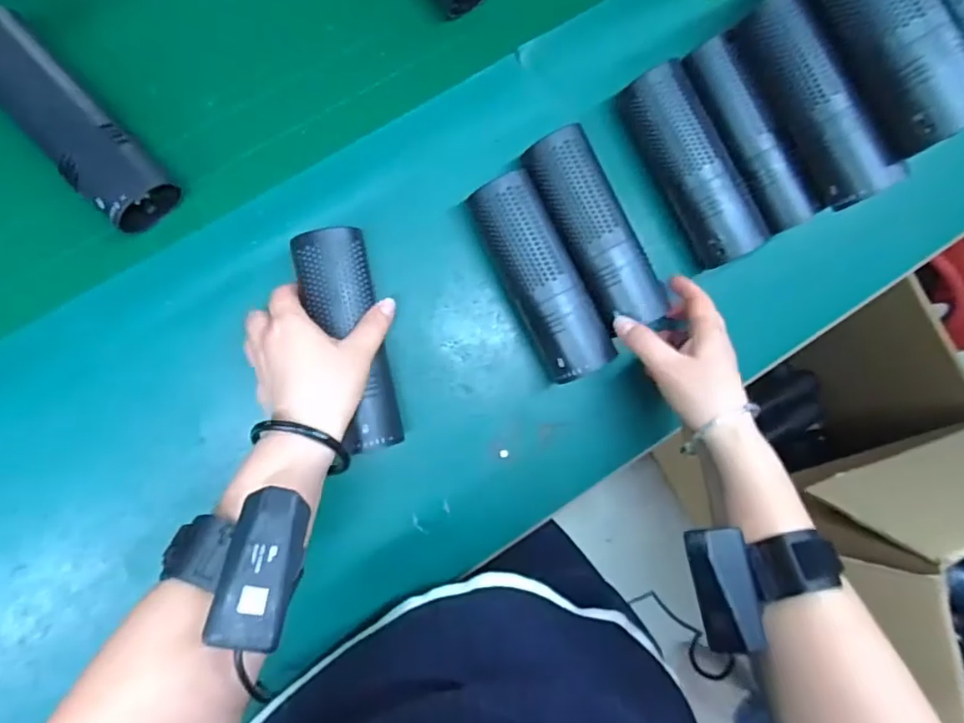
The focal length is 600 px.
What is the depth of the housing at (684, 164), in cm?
50.8
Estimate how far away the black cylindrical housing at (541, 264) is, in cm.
47.4
